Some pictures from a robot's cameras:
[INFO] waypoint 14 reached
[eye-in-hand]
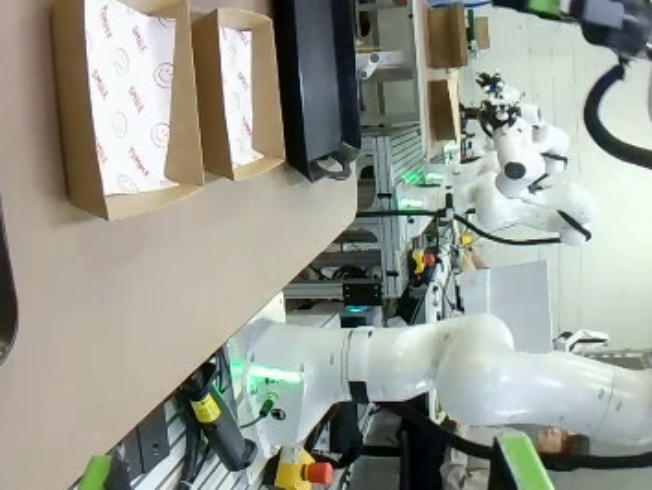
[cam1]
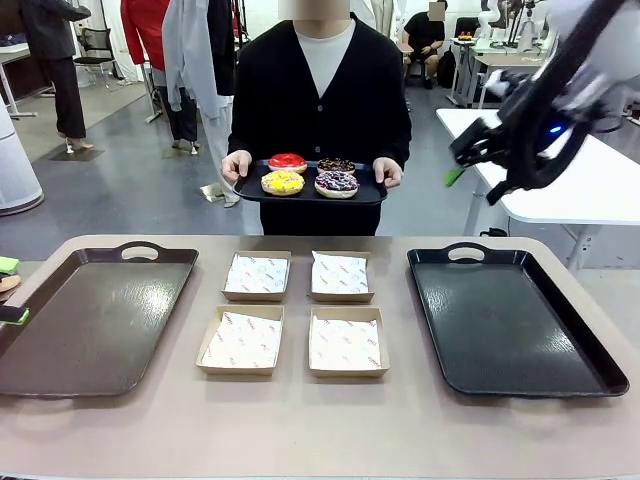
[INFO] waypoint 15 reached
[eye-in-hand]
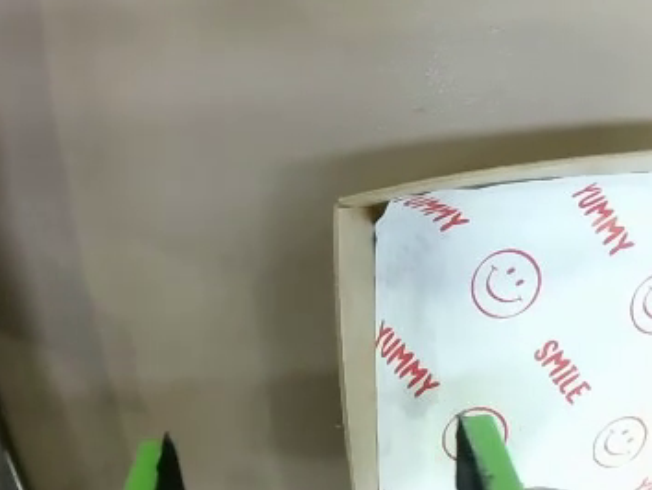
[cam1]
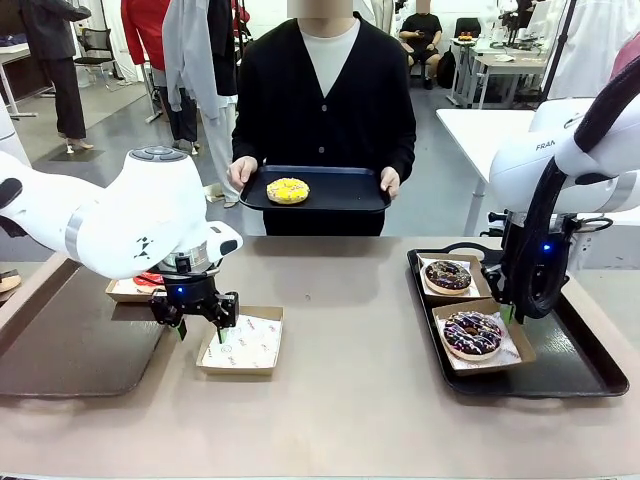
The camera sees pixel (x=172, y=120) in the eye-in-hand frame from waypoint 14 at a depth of 48.5 centimeters.
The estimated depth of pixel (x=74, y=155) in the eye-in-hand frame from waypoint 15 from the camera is 15.1 centimeters.
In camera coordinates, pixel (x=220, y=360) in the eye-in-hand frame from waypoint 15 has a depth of 16.6 centimeters.
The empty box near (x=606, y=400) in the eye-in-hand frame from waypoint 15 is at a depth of 17.1 centimeters.
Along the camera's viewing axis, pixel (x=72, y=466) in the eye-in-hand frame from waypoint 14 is 37.3 centimeters out.
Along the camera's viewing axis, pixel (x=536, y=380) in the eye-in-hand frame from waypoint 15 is 17.0 centimeters out.
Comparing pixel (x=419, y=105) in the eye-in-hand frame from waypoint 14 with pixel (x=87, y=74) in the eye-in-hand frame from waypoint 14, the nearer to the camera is pixel (x=87, y=74) in the eye-in-hand frame from waypoint 14.
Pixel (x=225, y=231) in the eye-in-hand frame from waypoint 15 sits 15.7 centimeters from the camera.
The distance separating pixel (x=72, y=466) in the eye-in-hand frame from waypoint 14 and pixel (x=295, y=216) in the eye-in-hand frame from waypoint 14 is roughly 47.6 centimeters.
